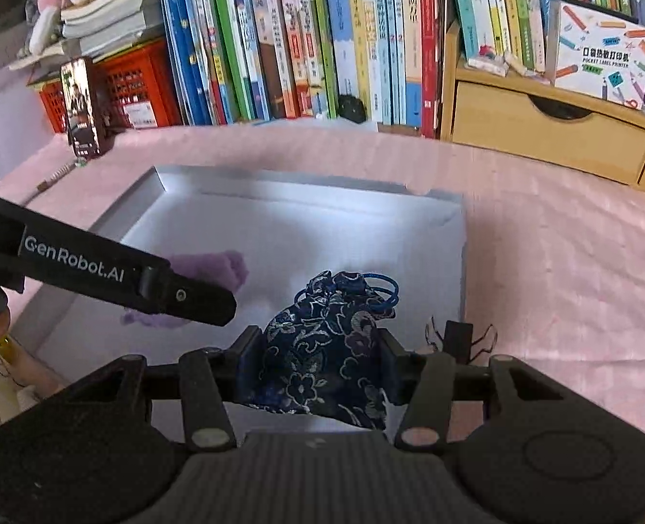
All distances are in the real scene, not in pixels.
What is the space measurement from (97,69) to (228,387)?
537 millimetres

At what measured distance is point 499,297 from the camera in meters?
0.23

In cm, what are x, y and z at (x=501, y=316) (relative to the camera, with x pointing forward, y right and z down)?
(21.6, 11.8, 3.7)

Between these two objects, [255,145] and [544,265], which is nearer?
[544,265]

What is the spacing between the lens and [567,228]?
0.26 metres

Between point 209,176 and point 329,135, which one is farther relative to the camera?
point 329,135

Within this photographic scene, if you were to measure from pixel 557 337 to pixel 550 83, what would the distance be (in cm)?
26.9

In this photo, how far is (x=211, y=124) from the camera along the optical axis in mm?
474

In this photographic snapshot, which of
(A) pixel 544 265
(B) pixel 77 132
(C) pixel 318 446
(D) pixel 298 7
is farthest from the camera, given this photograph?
(B) pixel 77 132

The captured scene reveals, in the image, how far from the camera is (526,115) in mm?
303

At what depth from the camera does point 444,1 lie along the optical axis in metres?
0.28

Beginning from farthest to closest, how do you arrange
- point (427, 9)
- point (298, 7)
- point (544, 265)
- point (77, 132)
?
point (77, 132), point (298, 7), point (427, 9), point (544, 265)

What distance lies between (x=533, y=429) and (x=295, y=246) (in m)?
0.23

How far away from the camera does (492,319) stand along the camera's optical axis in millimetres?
215

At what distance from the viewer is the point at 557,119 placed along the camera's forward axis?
0.959 ft

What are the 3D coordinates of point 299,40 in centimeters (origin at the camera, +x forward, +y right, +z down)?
(38.1, -2.8, -27.2)

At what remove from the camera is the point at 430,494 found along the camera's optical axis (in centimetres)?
4.3

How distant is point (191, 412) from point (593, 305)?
10.41 inches

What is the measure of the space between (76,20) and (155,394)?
586mm

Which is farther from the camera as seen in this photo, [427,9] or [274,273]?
[427,9]

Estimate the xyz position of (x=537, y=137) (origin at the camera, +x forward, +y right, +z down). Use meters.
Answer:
(0.312, 0.227, -0.129)

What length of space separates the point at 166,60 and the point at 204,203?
0.867ft

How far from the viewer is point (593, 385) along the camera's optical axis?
0.17m
